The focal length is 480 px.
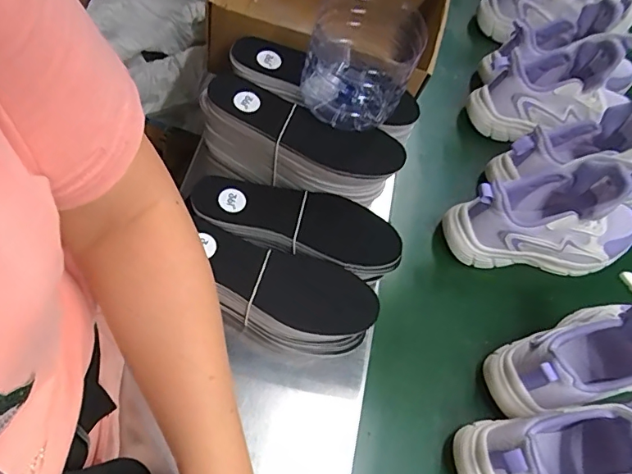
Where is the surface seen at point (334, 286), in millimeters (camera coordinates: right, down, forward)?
(15, 47, 449)

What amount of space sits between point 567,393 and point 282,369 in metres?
0.257

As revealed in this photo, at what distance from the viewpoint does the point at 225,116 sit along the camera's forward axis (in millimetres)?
486

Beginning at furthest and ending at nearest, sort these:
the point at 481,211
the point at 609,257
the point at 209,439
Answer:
1. the point at 609,257
2. the point at 481,211
3. the point at 209,439

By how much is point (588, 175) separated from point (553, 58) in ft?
0.684

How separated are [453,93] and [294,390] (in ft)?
1.700

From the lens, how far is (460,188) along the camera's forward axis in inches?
25.18

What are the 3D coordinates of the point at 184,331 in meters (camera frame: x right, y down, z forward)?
(-0.078, 0.055, 0.270)

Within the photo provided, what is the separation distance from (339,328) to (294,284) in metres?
0.058

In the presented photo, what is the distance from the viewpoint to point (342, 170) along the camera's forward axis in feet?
1.554

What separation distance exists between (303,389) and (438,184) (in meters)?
0.328

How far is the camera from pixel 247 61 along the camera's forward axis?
52.1 cm

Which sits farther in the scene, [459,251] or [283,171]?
[459,251]

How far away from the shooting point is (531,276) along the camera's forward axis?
0.616 metres

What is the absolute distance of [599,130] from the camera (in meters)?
0.625

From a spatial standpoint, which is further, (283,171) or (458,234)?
(458,234)

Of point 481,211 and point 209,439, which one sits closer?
point 209,439

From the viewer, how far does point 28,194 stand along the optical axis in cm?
17.2

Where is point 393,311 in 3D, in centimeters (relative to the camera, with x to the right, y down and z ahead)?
(8.5, 8.5, 55.7)

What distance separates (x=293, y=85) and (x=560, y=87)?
351 mm

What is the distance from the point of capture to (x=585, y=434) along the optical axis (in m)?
0.466

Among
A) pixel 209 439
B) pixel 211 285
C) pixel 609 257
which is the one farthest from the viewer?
pixel 609 257

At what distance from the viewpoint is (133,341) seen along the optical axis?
0.266 meters
